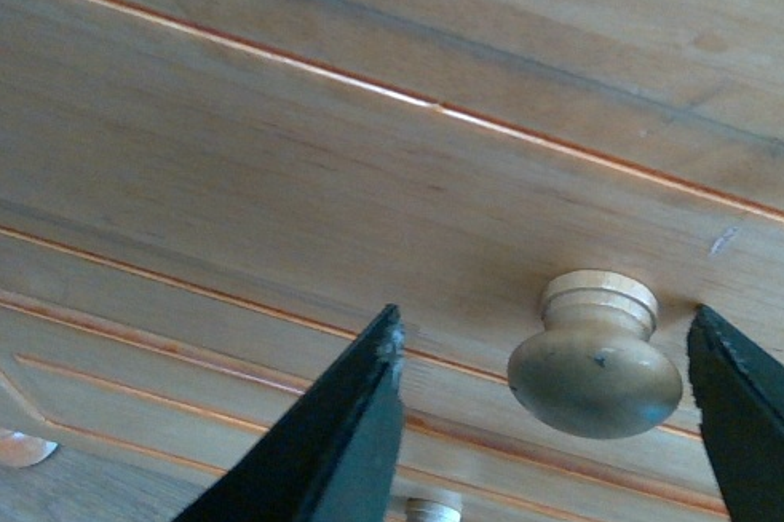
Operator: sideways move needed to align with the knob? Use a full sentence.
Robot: The left/right gap between the gripper fingers and the knob measures 7 mm right.
